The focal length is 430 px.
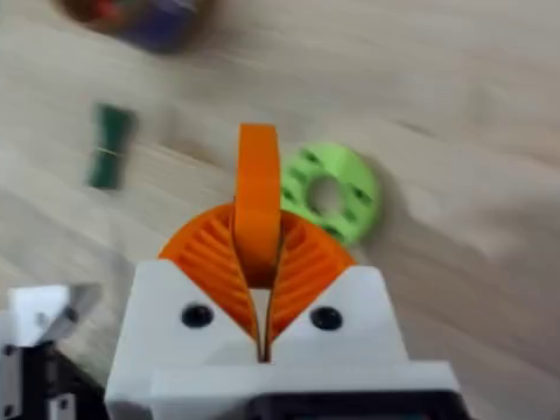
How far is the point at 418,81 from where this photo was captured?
36.7cm

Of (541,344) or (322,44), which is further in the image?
(322,44)

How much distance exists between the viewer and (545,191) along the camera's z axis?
0.329 m

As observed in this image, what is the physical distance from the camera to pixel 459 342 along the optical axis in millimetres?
345

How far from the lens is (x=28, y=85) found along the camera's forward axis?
564 mm

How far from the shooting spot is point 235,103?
433mm

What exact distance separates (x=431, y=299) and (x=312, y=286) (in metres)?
0.255

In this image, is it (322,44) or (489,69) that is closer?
(489,69)

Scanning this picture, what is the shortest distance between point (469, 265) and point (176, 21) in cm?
35.9

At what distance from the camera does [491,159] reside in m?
0.344

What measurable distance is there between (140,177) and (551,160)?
39.0 centimetres

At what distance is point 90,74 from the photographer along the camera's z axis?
517 millimetres

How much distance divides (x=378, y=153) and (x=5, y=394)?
34.5cm

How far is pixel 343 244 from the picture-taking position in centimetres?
36.8

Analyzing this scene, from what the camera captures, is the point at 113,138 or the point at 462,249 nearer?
the point at 462,249

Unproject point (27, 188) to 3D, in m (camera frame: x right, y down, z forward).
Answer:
(-0.342, -0.029, 0.557)

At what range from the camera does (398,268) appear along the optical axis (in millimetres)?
366

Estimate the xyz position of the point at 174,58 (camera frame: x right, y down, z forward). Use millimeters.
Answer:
(-118, -169, 466)

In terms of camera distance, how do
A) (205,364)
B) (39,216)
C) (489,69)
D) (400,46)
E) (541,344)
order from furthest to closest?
(39,216), (400,46), (489,69), (541,344), (205,364)

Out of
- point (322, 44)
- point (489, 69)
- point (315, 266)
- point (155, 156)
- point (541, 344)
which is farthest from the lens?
point (155, 156)

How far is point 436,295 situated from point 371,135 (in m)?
0.144

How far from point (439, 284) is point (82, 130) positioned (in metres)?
0.441

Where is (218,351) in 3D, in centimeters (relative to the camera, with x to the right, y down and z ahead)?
(-1.5, 3.4, 10.3)
